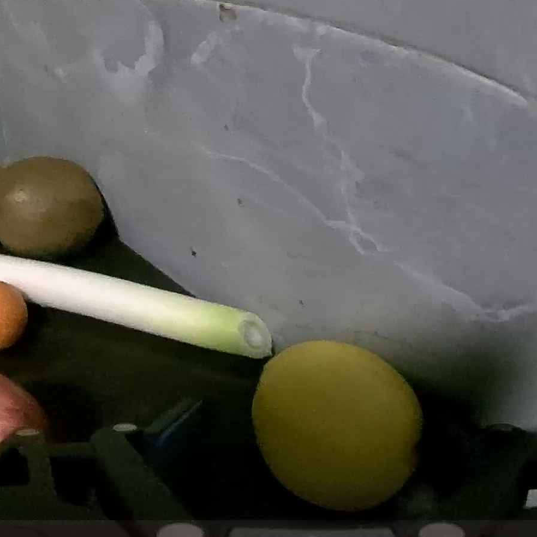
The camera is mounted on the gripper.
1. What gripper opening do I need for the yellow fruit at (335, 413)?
5.3 centimeters
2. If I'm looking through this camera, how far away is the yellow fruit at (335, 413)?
12.9 centimeters
